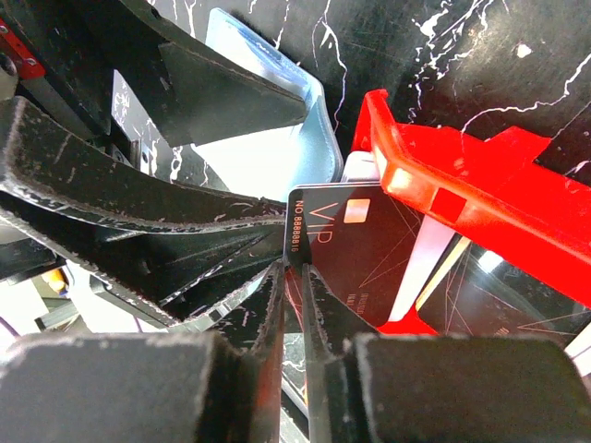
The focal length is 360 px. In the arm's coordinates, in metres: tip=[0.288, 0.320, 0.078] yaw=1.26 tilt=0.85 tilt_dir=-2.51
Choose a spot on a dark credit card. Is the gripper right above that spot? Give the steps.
Dark credit card: pixel (365, 245)
Where the gripper would land: (294, 272)
Offset right in the image ≈ 0.020 m
Offset up in the image ≈ 0.012 m
Image right, in the arm's axes = (cos(yaw), sin(yaw)) = (cos(1.26), sin(1.26)) = (0.306, 0.952)
Image up, in the arm's axes = (-sin(yaw), cos(yaw)) = (-0.952, 0.306)
Move = offset right × image right + offset up × image up = 0.020 × (0.306, 0.952) + 0.012 × (-0.952, 0.306) = (-0.005, 0.023) m
Target = tip + move = (0.288, 0.320) + (-0.005, 0.023) = (0.283, 0.343) m
Length of the move = √((-0.005)² + 0.023²) = 0.024 m
Lined up (within 0.02 m)? 0.024 ≥ 0.02, so no
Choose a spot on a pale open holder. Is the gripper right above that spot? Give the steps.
Pale open holder: pixel (268, 148)
Where the gripper would land: (294, 272)
Offset right in the image ≈ -0.075 m
Offset up in the image ≈ 0.032 m
Image right, in the arm's axes = (cos(yaw), sin(yaw)) = (cos(1.26), sin(1.26)) = (0.306, 0.952)
Image up, in the arm's axes = (-sin(yaw), cos(yaw)) = (-0.952, 0.306)
Move = offset right × image right + offset up × image up = -0.075 × (0.306, 0.952) + 0.032 × (-0.952, 0.306) = (-0.053, -0.062) m
Target = tip + move = (0.288, 0.320) + (-0.053, -0.062) = (0.235, 0.258) m
Length of the move = √((-0.053)² + (-0.062)²) = 0.082 m
Lined up (within 0.02 m)? 0.082 ≥ 0.02, so no
